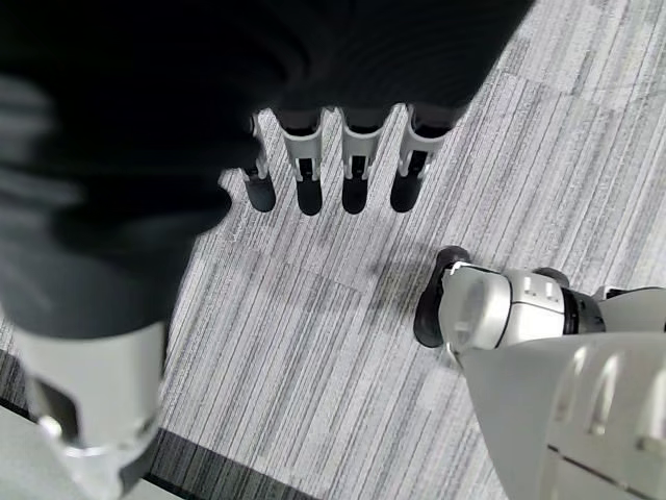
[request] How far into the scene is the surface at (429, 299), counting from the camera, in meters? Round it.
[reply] Around 0.53 meters.
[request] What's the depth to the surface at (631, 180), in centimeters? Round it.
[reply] Around 55 centimeters.
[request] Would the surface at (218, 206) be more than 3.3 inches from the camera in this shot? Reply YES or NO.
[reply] NO.
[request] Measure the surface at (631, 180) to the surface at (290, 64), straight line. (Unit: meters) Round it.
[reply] Around 0.73 meters.
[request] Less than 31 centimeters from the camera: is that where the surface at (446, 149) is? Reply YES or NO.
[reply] NO.
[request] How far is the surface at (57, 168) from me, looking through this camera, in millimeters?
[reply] Around 51 millimeters.
